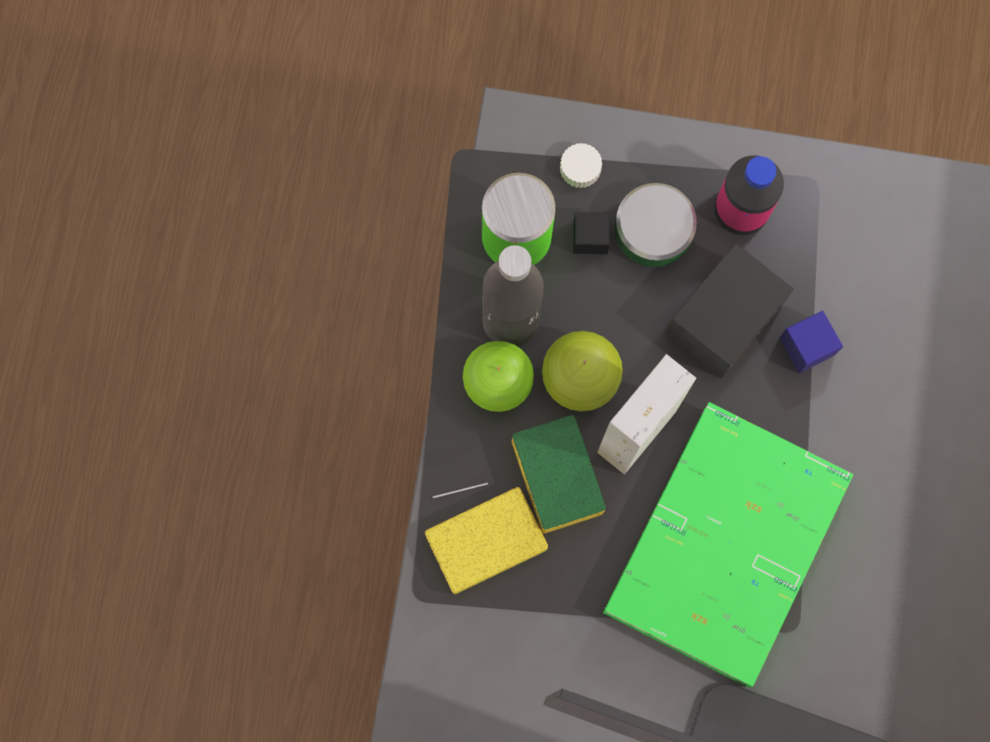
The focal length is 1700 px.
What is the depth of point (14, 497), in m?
2.65
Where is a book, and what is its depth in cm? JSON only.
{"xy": [728, 545], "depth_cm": 172.8}
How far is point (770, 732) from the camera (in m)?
1.72
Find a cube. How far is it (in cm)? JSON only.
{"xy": [591, 232], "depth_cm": 179.3}
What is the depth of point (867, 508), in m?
1.77
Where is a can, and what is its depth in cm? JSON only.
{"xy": [655, 224], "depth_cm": 179.7}
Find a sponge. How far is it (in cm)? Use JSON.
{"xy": [558, 474], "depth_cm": 173.8}
